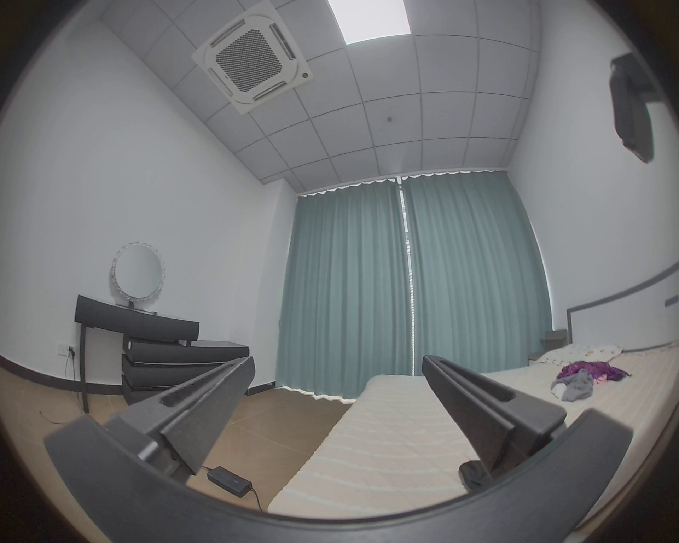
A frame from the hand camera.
At what distance from the camera does pixel x=312, y=245 appear (metres)?
Answer:
Pixel x=312, y=245 sits about 2.52 metres away.
Distance of pixel x=365, y=207 from the lens (metres)?
Answer:
About 2.43 metres.
What is the distance between the camera and pixel x=309, y=186 (metres)?
Answer:
Depth: 2.74 metres.
If I drew a straight line from pixel x=309, y=186 to pixel x=381, y=206, how long would it be (metres)?
Answer:
Best guess: 1.22 metres.
Please give distance of pixel x=239, y=315 from pixel x=357, y=140. Measure in metres.
Answer:
Straight line: 2.52 metres.
